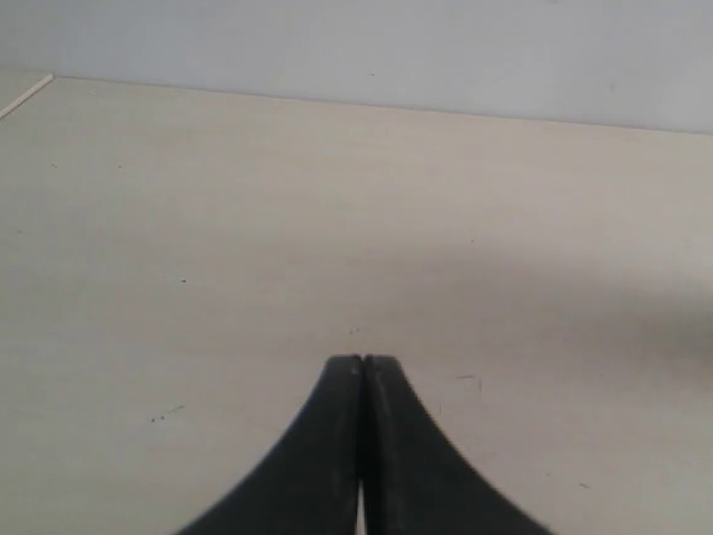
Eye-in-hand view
Of pixel column 63, row 389 and pixel column 46, row 304, the camera is closer to pixel column 63, row 389.
Going straight from pixel column 118, row 263 to pixel column 655, row 154 covers 52 centimeters.
A straight line from pixel column 46, row 304 to pixel column 367, row 390 would be 37 centimeters long.
Measured from the camera, pixel column 91, row 317 is 40 centimeters away.
Measured from the camera, the closer of pixel column 367, row 390 and pixel column 522, row 286 is pixel column 367, row 390.
The distance from the camera to pixel column 655, row 154 comes out to 62 centimeters.
